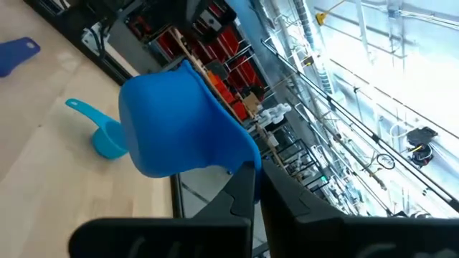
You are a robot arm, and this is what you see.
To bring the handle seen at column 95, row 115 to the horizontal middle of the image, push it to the right.
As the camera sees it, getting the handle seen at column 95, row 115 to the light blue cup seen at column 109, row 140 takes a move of 2.6 cm to the right, 4.5 cm down and 0.1 cm back.
